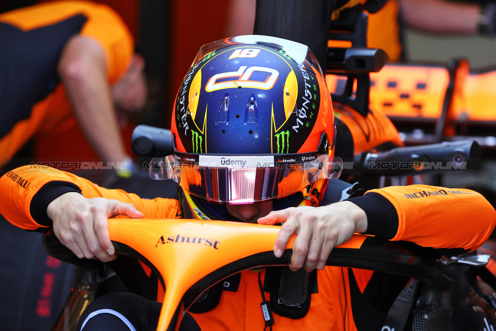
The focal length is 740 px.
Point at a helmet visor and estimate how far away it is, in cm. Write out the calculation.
Position in the image: (244, 176)
Edge pixels: (150, 176), (340, 173)
Apparent size = √((340 − 150)² + (176 − 173)²) = 190 px
Real size ≈ 27.4 cm
Distance = focal length × real size / apparent size = 740 × 27.4 / 190 = 106.7 cm
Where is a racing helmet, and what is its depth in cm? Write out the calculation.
Position in the image: (251, 126)
Edge pixels: (190, 208), (309, 50)
Apparent size = √((309 − 190)² + (208 − 50)²) = 198 px
Real size ≈ 29.6 cm
Distance = focal length × real size / apparent size = 740 × 29.6 / 198 = 110.6 cm
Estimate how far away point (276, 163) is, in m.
1.064
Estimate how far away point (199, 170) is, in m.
1.079
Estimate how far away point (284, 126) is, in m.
1.087
